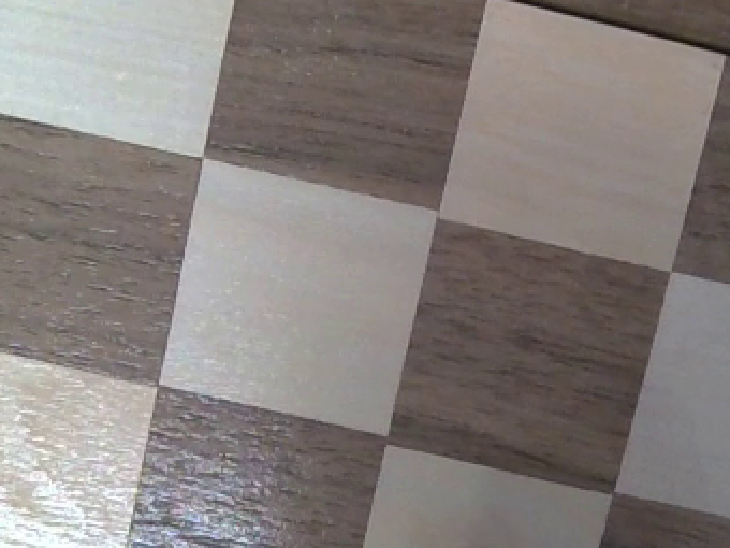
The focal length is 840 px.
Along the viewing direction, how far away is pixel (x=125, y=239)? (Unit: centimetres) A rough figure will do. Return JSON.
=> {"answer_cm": 11}
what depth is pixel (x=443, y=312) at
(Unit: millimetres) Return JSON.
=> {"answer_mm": 107}
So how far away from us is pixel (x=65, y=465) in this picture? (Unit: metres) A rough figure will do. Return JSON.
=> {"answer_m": 0.11}
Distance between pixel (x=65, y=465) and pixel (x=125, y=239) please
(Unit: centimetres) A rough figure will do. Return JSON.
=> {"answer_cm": 3}
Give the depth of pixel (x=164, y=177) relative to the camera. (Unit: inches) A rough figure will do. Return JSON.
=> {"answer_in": 4}
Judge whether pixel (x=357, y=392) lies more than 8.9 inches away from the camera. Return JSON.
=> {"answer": false}
